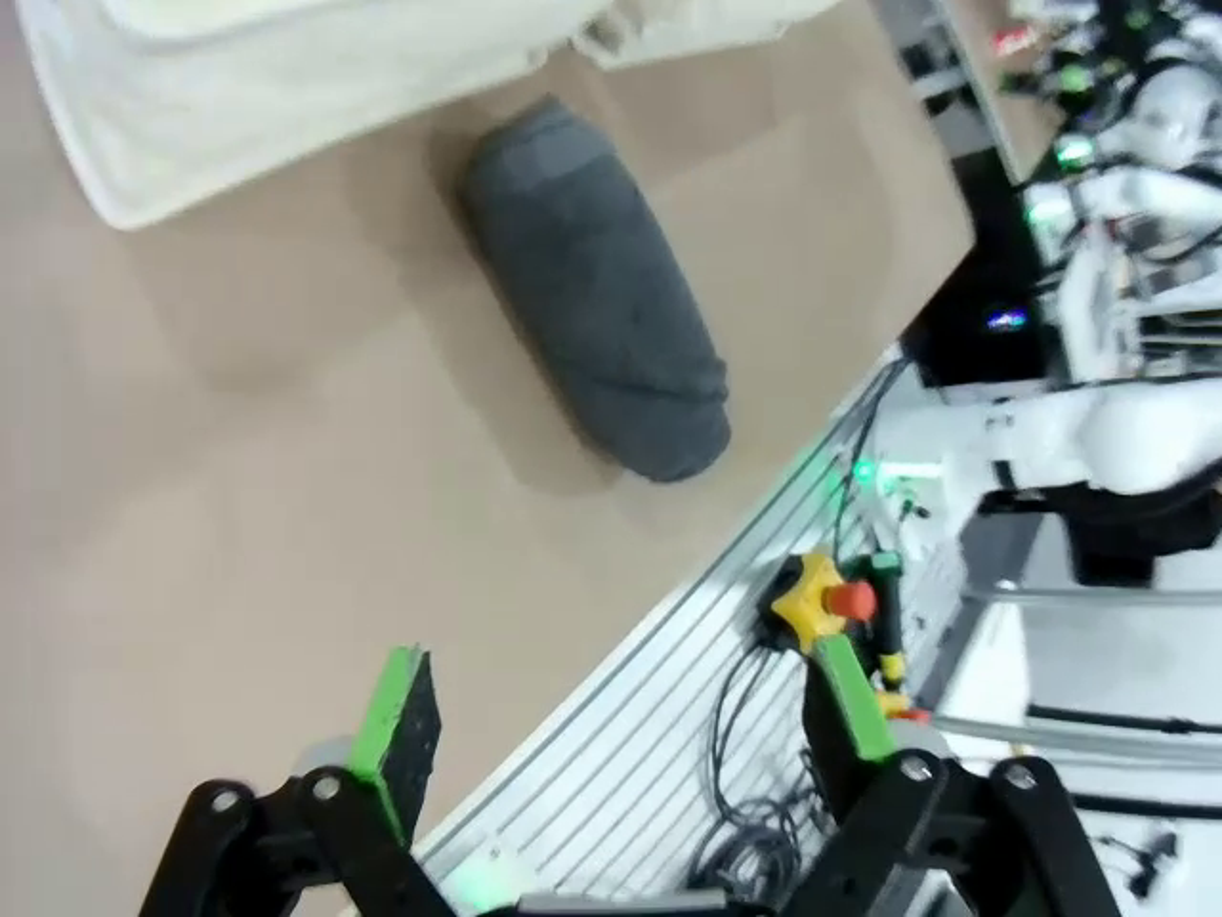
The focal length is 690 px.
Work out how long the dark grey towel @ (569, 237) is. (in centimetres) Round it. around 20 cm
